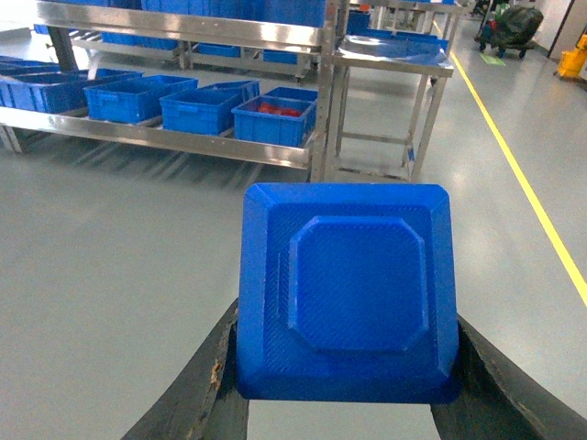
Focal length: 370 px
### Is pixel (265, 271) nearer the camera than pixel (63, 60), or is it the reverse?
pixel (265, 271)

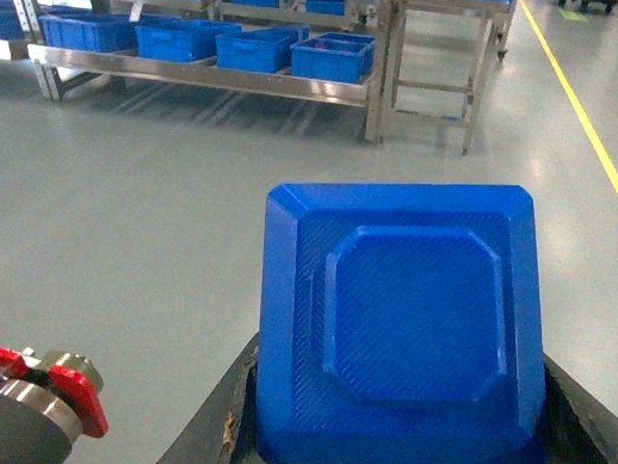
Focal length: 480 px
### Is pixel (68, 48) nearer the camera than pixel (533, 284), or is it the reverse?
pixel (533, 284)

